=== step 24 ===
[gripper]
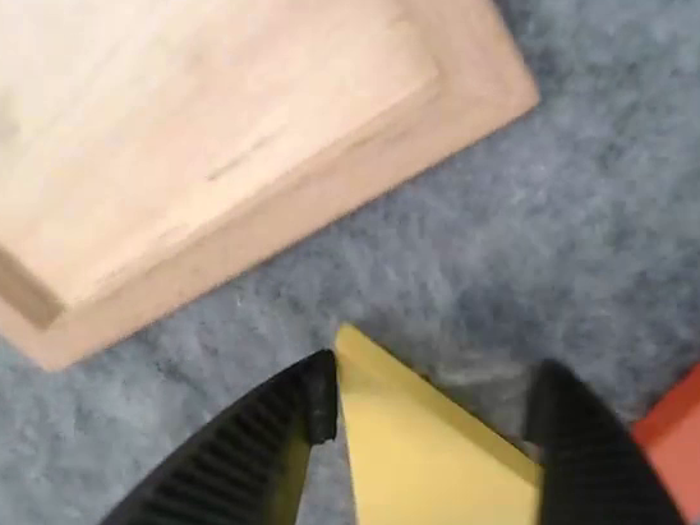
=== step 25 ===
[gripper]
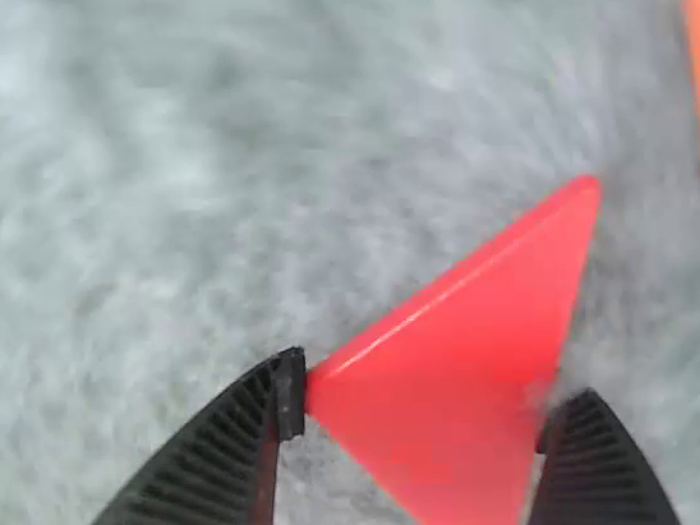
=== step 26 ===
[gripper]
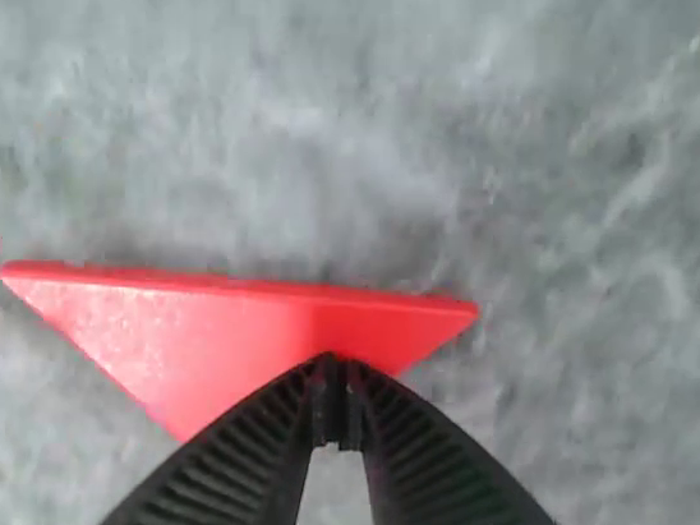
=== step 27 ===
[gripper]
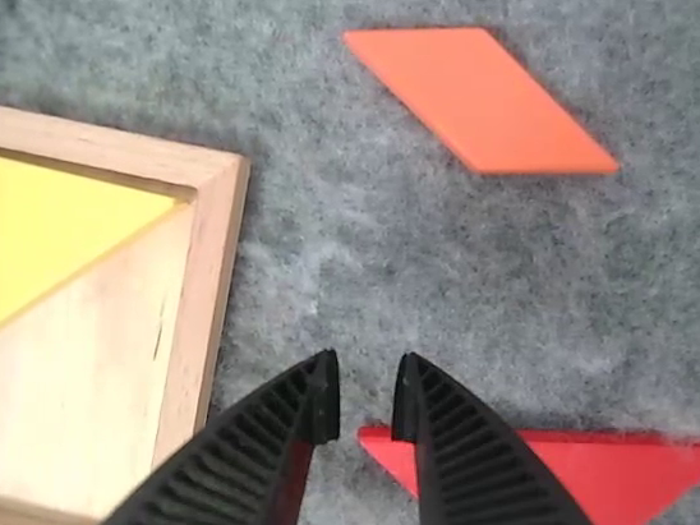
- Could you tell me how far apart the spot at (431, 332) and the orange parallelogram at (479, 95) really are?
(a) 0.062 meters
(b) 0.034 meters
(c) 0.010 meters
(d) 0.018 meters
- a
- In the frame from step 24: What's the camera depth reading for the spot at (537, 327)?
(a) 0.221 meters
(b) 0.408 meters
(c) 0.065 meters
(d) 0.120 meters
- d
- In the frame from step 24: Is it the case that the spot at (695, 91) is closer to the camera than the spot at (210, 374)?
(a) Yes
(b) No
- a
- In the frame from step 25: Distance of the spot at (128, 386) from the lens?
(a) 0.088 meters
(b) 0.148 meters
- b
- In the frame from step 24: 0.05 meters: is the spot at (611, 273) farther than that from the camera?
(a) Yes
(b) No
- a
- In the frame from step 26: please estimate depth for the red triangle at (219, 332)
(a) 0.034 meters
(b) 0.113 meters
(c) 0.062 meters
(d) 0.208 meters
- b
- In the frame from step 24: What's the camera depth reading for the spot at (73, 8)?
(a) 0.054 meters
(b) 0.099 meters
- b
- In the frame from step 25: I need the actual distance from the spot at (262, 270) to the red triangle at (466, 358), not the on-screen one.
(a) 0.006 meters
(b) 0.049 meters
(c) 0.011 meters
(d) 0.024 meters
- b
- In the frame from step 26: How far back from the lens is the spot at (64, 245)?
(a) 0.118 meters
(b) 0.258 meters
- a
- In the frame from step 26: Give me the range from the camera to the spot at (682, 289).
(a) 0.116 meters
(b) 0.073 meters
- a
